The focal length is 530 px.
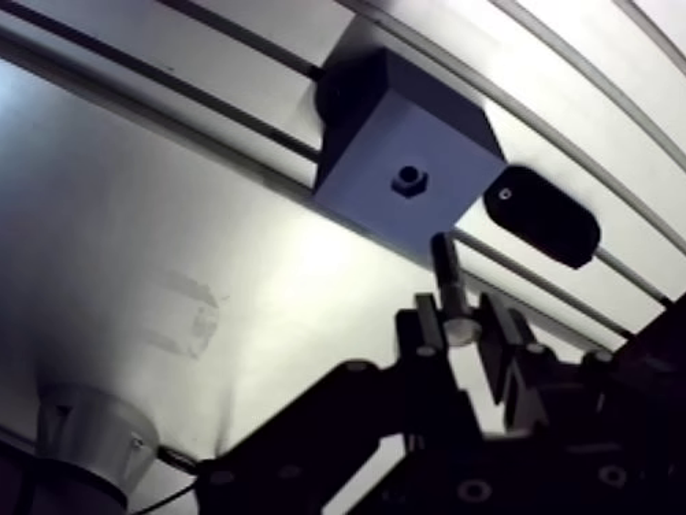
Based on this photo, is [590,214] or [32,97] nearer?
[32,97]

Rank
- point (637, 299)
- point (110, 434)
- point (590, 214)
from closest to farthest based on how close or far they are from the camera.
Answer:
point (590, 214) < point (637, 299) < point (110, 434)

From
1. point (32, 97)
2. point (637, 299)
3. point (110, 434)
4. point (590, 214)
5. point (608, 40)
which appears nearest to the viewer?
point (608, 40)

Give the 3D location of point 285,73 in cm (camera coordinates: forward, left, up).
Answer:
(30.3, 3.5, 11.1)

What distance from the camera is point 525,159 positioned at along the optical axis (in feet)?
1.088

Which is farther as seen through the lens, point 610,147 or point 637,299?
point 637,299

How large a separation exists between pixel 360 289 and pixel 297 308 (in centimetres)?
5.4

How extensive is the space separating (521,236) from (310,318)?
177mm

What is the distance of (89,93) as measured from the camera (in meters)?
0.303

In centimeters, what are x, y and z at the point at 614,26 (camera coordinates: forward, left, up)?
(26.7, -16.3, 14.2)

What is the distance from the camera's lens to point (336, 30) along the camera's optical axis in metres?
0.285

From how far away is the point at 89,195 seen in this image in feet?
1.149

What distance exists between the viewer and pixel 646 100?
29.5 cm

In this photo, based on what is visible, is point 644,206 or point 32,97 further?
point 644,206

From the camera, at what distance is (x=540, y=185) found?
13.22 inches

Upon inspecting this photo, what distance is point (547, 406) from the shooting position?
0.339 ft

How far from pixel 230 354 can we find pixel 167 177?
178mm

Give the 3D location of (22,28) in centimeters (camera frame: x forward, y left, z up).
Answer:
(27.9, 21.6, 15.3)

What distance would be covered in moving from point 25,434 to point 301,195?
54.5 cm

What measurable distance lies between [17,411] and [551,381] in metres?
0.659

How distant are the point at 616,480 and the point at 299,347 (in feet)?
1.237

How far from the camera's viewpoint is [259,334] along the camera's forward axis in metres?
0.433

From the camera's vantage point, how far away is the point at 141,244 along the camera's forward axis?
37.7 cm
